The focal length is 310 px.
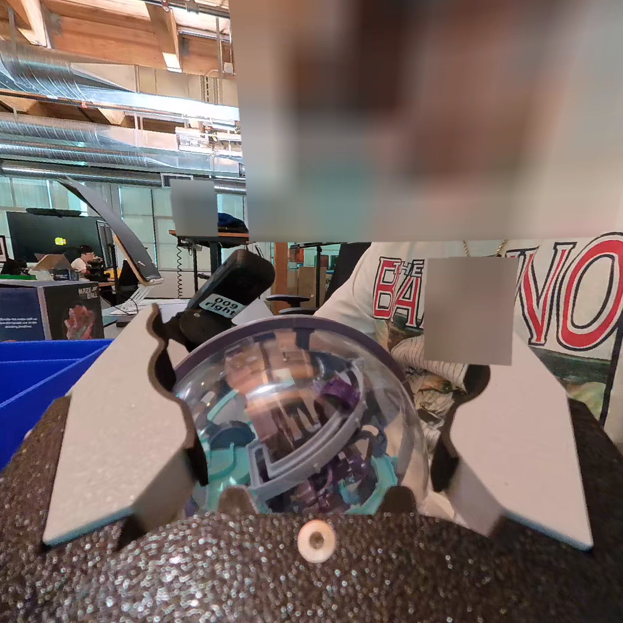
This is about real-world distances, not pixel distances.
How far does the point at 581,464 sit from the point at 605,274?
0.27 metres

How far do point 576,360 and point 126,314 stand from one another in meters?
1.45

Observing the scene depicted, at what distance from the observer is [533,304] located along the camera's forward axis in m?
0.29

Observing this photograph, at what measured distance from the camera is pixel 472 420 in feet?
0.24

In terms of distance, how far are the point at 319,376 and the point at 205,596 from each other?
115 millimetres

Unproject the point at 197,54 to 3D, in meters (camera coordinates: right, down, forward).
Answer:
(-1.301, -2.938, 3.810)

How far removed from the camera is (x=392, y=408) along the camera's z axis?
0.15m

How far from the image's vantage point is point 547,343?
0.28 meters

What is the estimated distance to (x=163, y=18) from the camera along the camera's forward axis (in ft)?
9.76

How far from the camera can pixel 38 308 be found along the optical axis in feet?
1.61

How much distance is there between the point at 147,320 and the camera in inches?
4.50

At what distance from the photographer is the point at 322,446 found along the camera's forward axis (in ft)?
0.43

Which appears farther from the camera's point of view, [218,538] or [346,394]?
[346,394]

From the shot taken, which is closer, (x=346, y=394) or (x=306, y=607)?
(x=306, y=607)

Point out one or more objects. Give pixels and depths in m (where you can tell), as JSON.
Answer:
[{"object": "maze ball", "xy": [301, 406], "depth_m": 0.144}, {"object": "cream printed T-shirt", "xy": [575, 317], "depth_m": 0.262}, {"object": "dark printed box", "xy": [23, 309], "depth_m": 0.487}, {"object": "blue bin", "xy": [7, 390]}, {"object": "white label", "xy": [222, 302], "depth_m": 0.318}]

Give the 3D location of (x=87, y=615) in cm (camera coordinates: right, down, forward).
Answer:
(-3.0, 4.2, 4.1)

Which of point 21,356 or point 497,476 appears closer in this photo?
point 497,476
